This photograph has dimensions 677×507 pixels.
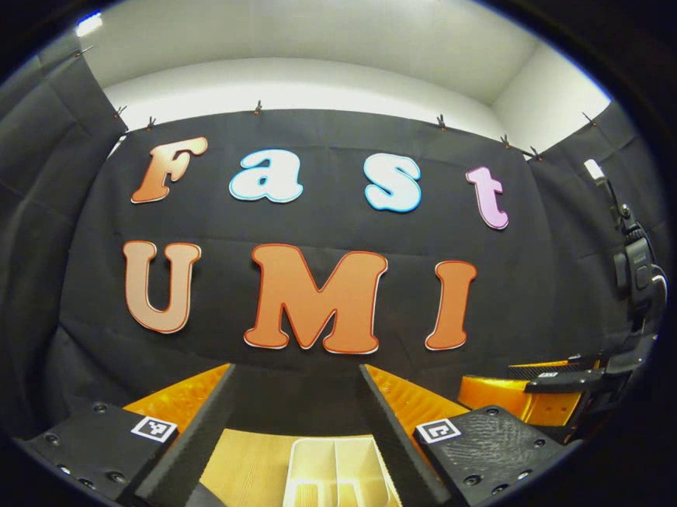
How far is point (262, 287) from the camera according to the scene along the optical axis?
2.107 ft

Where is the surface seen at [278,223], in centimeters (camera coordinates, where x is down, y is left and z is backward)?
(-10.0, 17.2, -69.7)

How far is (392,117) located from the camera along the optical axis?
893 millimetres

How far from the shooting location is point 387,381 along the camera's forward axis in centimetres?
11.2

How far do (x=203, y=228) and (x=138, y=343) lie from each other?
0.501 metres

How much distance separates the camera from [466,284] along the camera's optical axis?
74.6 centimetres

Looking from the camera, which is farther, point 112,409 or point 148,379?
point 148,379

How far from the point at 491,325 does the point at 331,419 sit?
660mm

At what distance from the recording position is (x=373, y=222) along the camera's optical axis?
0.746 meters

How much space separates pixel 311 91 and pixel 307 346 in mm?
1127

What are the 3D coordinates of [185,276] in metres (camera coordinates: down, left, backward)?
(0.073, 0.443, -0.624)

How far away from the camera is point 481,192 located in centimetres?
83.1

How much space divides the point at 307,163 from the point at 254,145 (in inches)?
8.21

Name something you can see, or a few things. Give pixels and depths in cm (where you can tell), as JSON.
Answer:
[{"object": "black cloth wall", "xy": [307, 353], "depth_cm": 63.9}, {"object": "white bookshelf", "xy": [337, 464]}]

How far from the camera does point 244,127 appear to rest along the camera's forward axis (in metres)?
0.770

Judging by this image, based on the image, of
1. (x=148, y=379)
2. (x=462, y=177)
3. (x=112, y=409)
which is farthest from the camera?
(x=462, y=177)

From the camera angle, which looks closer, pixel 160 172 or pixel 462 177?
pixel 160 172

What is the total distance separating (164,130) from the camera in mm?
727
